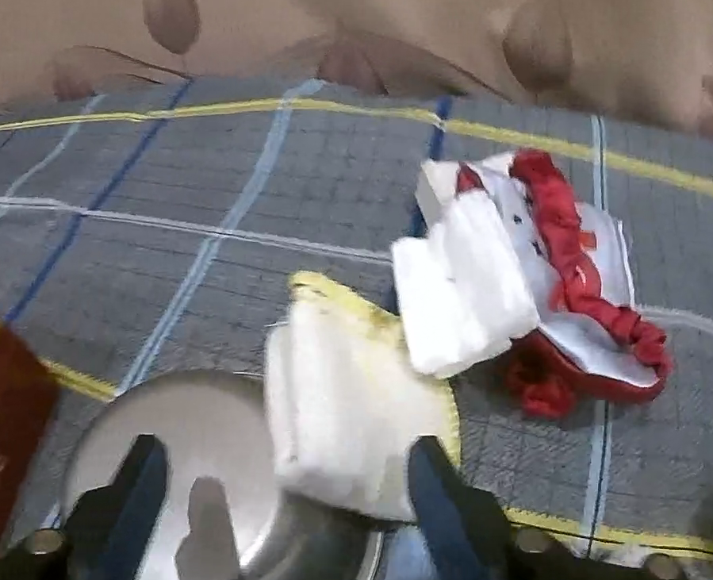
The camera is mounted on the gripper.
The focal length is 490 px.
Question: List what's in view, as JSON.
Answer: ["grey checked cloth", "round metal dish", "folded white cloth with yellow edging", "small folded white item", "white fabric item with red trim", "brown patterned fabric", "reddish-brown object at the left edge", "dark gripper fingers"]

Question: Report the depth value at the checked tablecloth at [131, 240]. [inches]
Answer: Around 10.4 inches

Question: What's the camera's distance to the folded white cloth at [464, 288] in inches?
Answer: Around 6.3 inches

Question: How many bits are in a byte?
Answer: Eight

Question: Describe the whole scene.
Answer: A grey checked cloth with blue, yellow and white stripes covers a surface, with a brown patterned fabric behind it. A folded white cloth with yellow edging rests on a round, shiny metal dish, and beside it are a smaller folded white item and a white fabric item with gathered red trim. Dark gripper fingers show at the bottom.

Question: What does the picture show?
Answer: A gripper's view of folded white cloths, a metal dish and a red-trimmed fabric item on a grey checked cloth.

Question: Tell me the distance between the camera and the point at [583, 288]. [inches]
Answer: Around 7.0 inches

